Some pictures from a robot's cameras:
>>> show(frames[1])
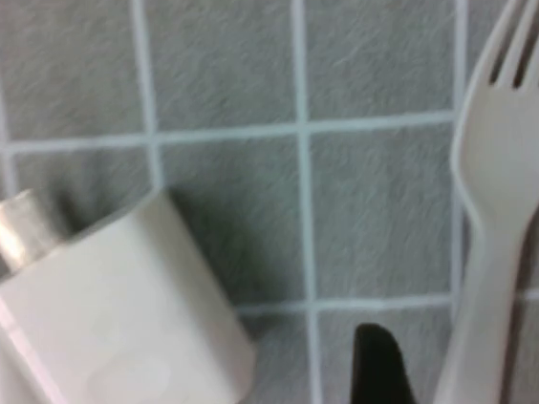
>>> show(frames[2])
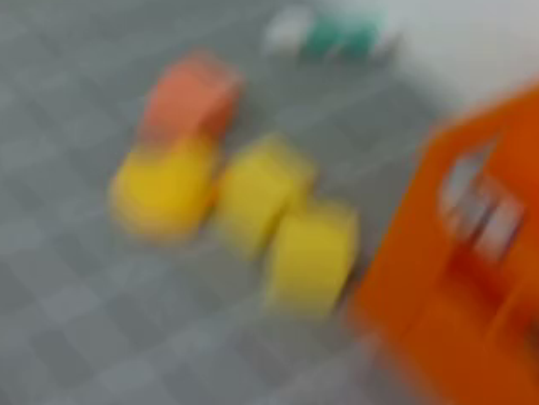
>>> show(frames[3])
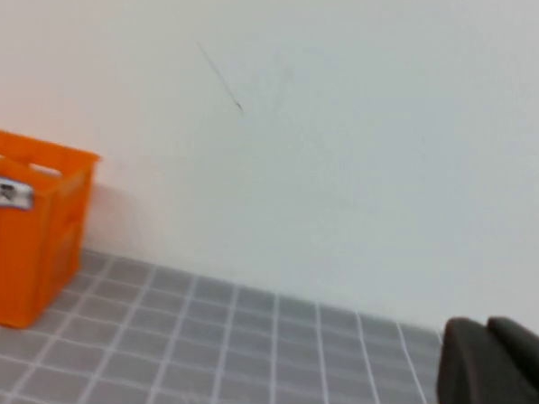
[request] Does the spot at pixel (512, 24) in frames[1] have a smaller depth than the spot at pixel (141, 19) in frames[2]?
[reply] Yes.
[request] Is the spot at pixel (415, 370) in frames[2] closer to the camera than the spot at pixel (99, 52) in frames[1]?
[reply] No.
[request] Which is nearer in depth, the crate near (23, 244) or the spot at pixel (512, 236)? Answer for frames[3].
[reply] The crate near (23, 244).
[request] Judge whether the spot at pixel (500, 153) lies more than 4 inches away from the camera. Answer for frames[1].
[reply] Yes.
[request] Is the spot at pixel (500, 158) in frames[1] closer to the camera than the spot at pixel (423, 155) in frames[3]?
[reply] Yes.
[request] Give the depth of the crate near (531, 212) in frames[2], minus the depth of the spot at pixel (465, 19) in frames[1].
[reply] 16.5 inches.
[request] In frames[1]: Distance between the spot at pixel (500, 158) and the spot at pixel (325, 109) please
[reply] 2.0 inches.
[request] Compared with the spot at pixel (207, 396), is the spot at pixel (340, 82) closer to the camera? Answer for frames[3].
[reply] No.
